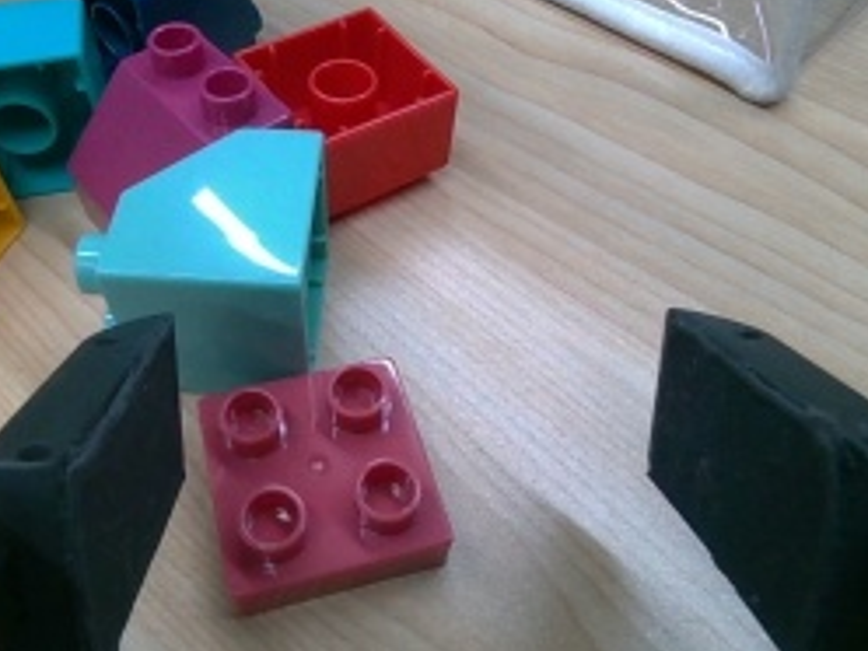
Someone told to hand over the right one of the red square brick at [358, 99] and the pale teal sloped brick at [218, 257], as seen in this photo, gives the red square brick at [358, 99]. Was that wrong?
no
Cutting a strip off one side of this photo to lose the red square brick at [358, 99] but keep the pale teal sloped brick at [218, 257], which side should I cut, left or right?
right
Reading the picture as a north-up map, is the red square brick at [358, 99] further south than the pale teal sloped brick at [218, 257]?
no
